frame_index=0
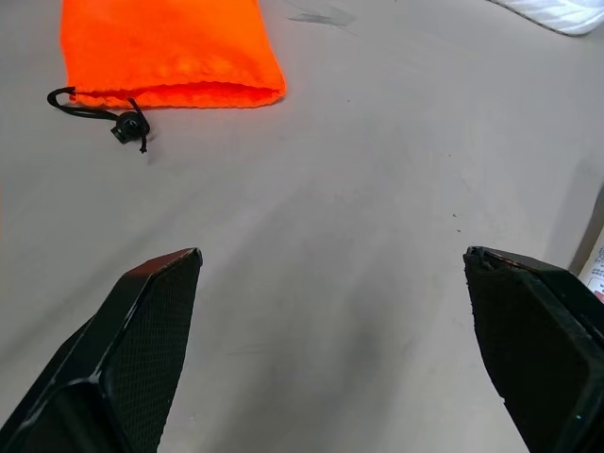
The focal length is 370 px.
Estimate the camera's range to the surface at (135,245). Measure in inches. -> 7.3
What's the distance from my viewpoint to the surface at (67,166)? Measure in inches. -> 8.1
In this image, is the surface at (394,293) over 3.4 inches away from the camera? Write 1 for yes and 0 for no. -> 1
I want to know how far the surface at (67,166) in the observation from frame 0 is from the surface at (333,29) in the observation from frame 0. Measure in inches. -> 10.1
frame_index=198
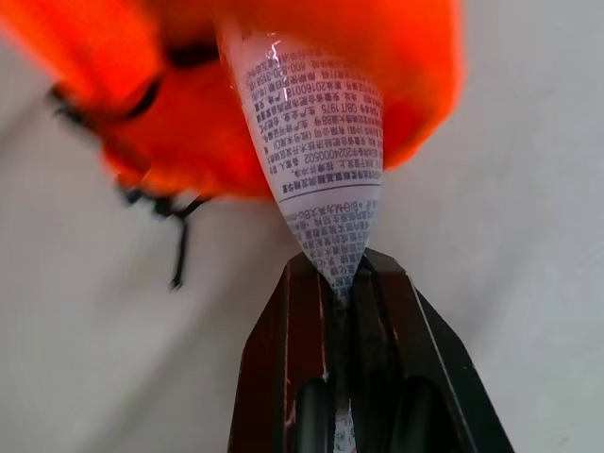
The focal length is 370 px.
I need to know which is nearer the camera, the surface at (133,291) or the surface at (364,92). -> surface at (364,92)
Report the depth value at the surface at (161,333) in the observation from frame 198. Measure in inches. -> 4.5
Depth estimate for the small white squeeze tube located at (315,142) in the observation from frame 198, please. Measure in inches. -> 2.9
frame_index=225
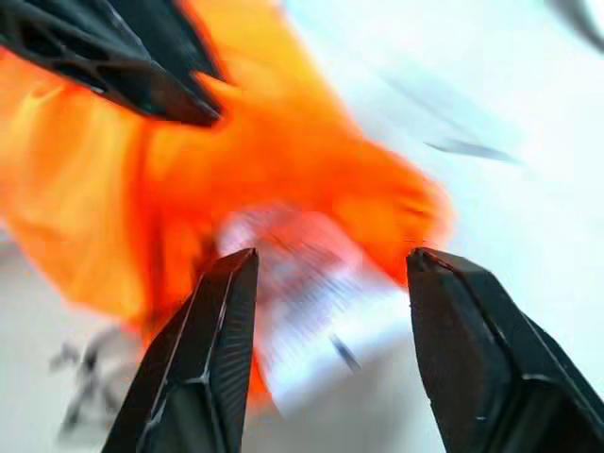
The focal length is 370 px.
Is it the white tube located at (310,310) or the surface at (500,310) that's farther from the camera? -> white tube located at (310,310)
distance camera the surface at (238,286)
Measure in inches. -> 3.2
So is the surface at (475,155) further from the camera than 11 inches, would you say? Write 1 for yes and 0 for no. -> 0
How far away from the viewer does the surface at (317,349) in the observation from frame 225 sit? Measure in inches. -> 4.6
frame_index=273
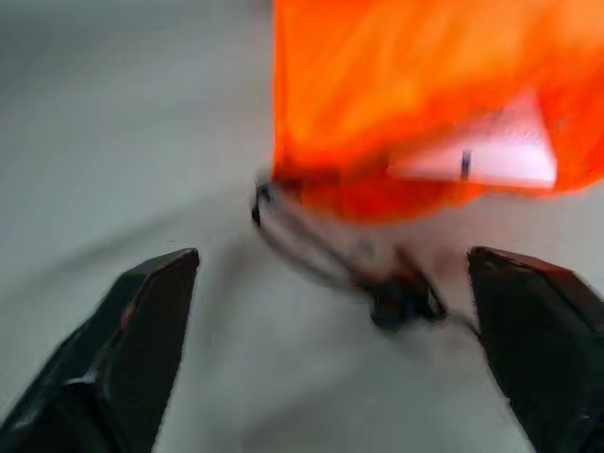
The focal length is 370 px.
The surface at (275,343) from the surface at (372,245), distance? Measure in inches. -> 1.7
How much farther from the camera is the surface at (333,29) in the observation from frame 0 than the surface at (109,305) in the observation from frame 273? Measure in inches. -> 10.7
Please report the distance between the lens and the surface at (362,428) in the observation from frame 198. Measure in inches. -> 2.5
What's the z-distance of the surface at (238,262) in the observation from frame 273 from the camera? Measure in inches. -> 4.5
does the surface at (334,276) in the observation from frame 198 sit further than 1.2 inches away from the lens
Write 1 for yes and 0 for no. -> 1
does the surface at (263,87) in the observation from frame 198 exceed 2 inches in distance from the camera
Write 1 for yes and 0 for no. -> 1
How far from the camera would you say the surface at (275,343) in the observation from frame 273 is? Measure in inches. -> 4.2
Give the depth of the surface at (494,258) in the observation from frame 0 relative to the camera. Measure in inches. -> 3.5
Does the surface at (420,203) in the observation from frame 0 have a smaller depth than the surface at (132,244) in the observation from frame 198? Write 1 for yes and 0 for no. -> 0
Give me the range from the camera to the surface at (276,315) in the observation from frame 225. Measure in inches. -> 4.8
